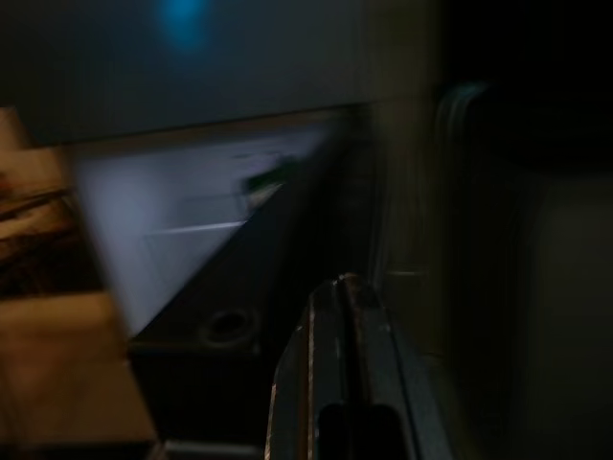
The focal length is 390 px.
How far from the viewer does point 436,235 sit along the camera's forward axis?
880 mm

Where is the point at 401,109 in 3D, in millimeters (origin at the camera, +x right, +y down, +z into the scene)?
(208, -250, 830)

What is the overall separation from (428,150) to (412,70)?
17.7cm

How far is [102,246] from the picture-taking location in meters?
0.696

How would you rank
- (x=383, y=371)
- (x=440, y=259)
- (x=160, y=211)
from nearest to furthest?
1. (x=383, y=371)
2. (x=160, y=211)
3. (x=440, y=259)

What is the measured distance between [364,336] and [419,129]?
0.861 m

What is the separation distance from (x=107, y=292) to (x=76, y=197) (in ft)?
0.615

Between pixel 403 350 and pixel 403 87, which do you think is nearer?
pixel 403 350

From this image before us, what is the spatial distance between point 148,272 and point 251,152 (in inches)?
12.33

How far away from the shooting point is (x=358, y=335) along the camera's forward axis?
0.253 ft

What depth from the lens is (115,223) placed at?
67.3cm

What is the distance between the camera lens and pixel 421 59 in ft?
2.710

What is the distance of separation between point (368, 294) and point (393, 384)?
2.4cm

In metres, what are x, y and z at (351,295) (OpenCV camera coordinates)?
(0.010, 0.016, 0.089)

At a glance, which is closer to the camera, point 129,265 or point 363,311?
point 363,311

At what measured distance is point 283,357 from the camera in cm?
7.8

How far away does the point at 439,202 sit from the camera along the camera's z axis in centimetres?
87.9

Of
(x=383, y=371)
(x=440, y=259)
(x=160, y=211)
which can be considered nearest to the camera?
(x=383, y=371)

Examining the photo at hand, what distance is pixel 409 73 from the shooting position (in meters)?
0.821

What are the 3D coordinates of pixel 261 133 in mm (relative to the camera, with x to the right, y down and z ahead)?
(-64, -136, 568)

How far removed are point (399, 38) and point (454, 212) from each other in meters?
0.388

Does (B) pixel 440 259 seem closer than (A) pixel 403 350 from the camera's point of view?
No

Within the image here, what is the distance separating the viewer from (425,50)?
0.833m
